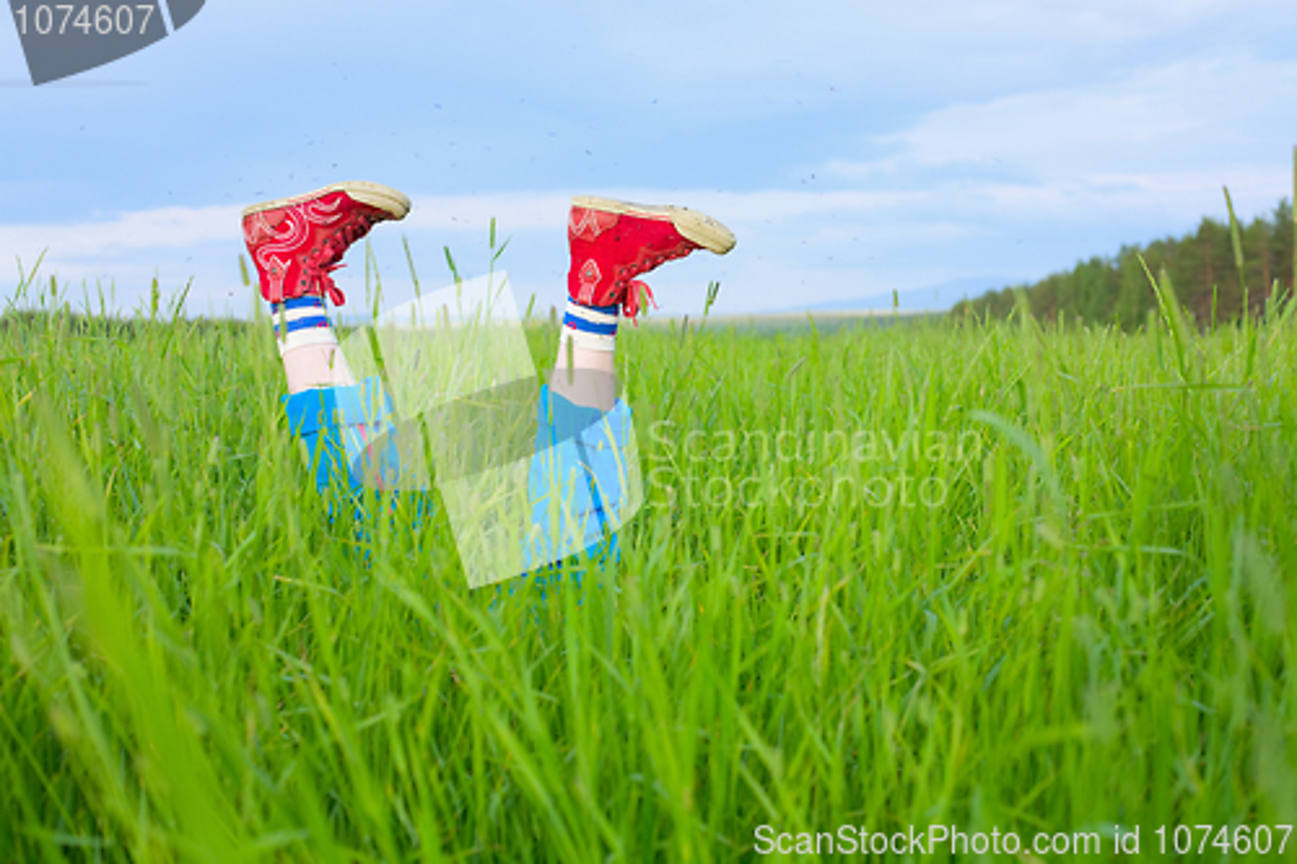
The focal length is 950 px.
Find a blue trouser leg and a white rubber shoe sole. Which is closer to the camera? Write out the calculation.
Blue trouser leg: pixel (577, 486), depth ≈ 124.5 cm
White rubber shoe sole: pixel (354, 190), depth ≈ 160.6 cm
Depths: 124.5 < 160.6
Closer: blue trouser leg
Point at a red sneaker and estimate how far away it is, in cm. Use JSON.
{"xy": [631, 247], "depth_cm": 154.2}
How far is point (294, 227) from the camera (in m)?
1.62
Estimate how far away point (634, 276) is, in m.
1.57
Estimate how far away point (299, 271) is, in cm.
162.8
